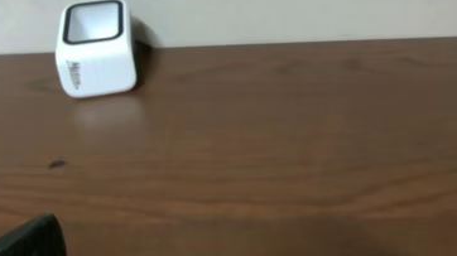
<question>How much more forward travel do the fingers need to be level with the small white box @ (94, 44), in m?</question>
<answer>0.381 metres more.</answer>
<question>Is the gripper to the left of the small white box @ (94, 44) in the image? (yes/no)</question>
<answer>no</answer>
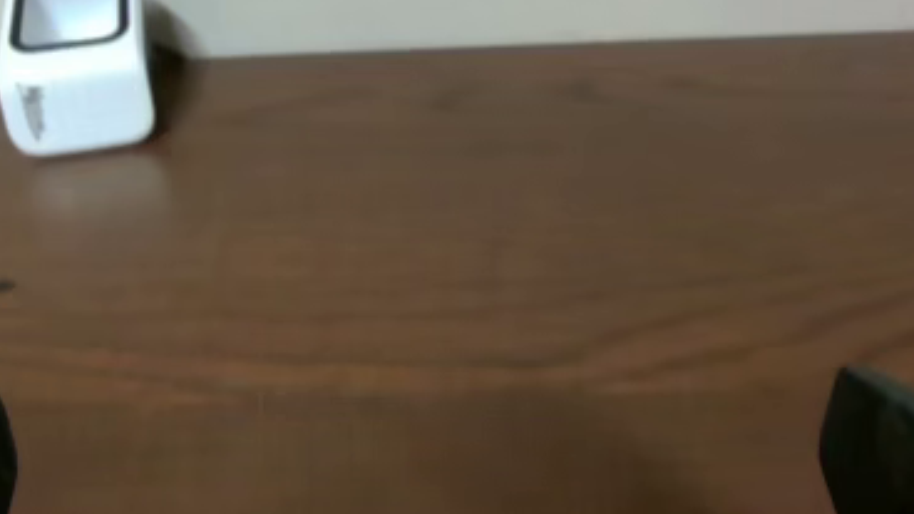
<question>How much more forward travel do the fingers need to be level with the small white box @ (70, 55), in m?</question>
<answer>0.378 metres more.</answer>
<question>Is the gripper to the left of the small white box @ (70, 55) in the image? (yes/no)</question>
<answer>no</answer>
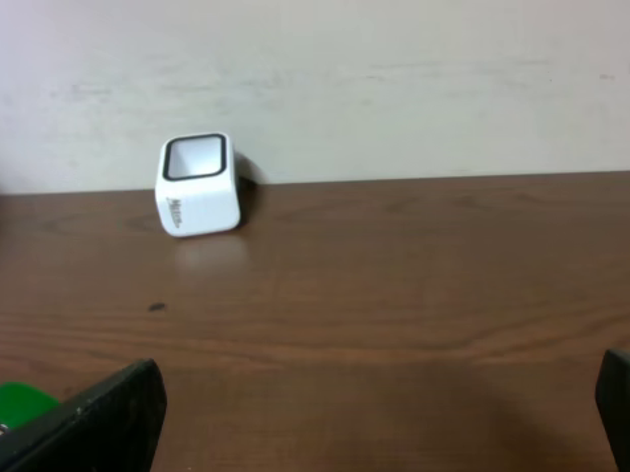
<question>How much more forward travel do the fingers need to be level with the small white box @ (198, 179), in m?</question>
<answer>0.384 metres more.</answer>
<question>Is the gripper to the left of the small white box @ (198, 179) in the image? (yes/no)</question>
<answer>no</answer>
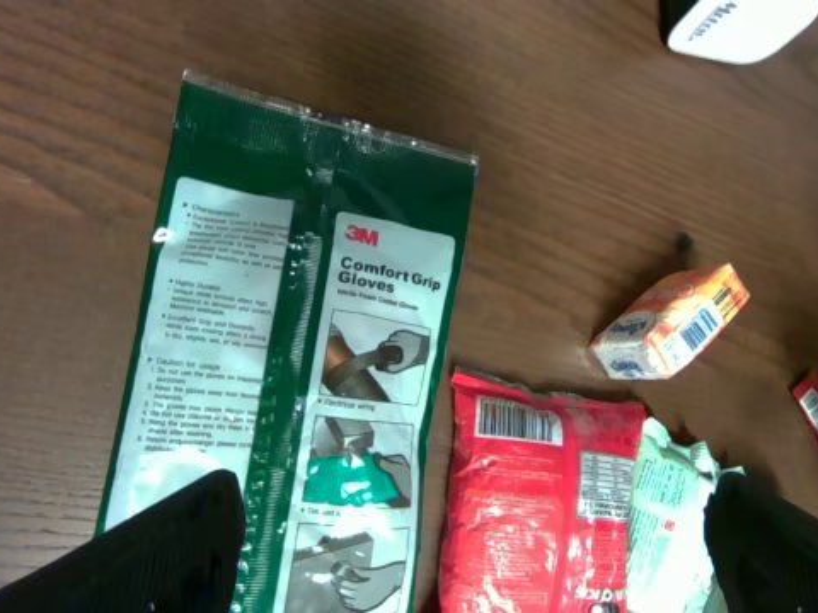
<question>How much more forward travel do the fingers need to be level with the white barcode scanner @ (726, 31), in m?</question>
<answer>0.306 metres more.</answer>
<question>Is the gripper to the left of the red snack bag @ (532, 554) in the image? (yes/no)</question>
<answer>yes</answer>
